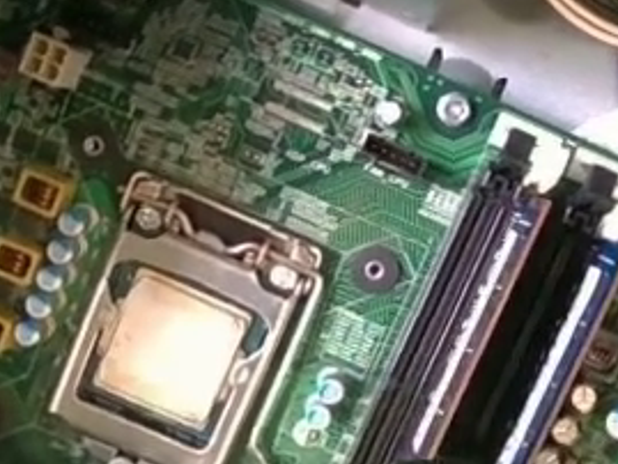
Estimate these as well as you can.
Estimate the processor socket's real width, not how big it looks in the image.
about 5.0 cm
If I'm looking through this camera, how far away is the processor socket?
about 22.3 cm
